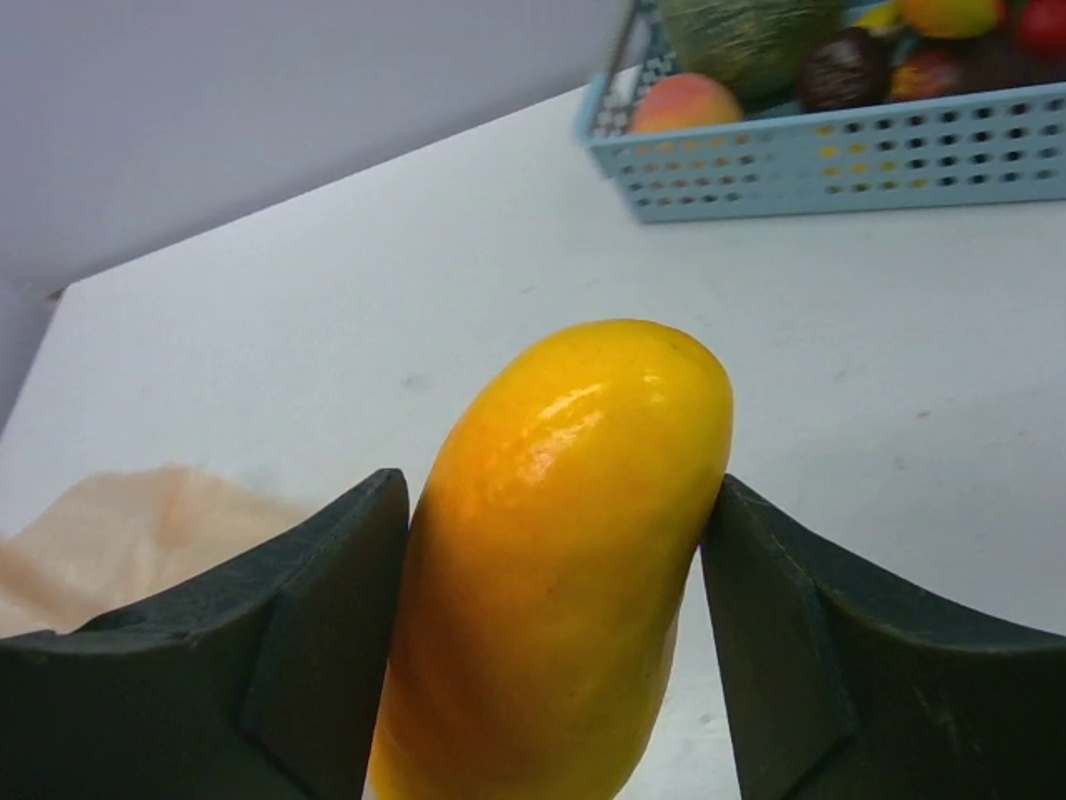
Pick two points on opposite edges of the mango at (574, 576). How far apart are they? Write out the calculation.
True size ≈ 4.9 cm
Edge pixels: (412, 532), (677, 604)
Size in the image = √((677 − 412)² + (604 − 532)²) = 275 px
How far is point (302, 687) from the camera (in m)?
0.088
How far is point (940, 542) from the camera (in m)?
0.326
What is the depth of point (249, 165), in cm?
67.4
